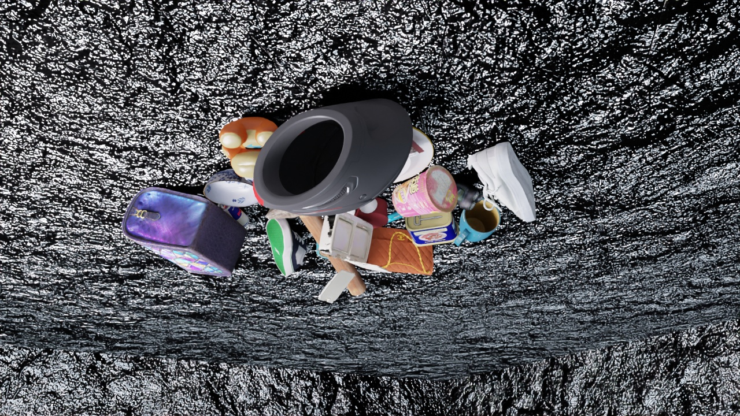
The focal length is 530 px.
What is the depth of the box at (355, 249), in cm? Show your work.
Opposite edges: (331, 215), (331, 303)
True span parallel to the image plane ≈ 18.1 cm
Apparent span = 303 - 215 = 88 px
Distance from the camera = focal length × true span / apparent span = 530 × 18.1 / 88 = 109.0 cm
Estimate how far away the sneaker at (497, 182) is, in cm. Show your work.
Opposite edges: (492, 146), (530, 222)
True span parallel to the image plane ≈ 17.1 cm
Apparent span = √((530 - 492)² + (222 - 146)²) = 85 px
Distance from the camera = focal length × true span / apparent span = 530 × 17.1 / 85 = 106.6 cm
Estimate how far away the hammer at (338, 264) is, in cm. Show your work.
Opposite edges: (309, 216), (361, 294)
True span parallel to the image plane ≈ 21.2 cm
Apparent span = √((361 - 309)² + (294 - 216)²) = 94 px
Distance from the camera = focal length × true span / apparent span = 530 × 21.2 / 94 = 119.5 cm
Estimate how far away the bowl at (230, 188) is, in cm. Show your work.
Opposite edges: (203, 191), (257, 201)
True span parallel to the image plane ≈ 11.1 cm
Apparent span = √((257 - 203)² + (201 - 191)²) = 55 px
Distance from the camera = focal length × true span / apparent span = 530 × 11.1 / 55 = 107.0 cm
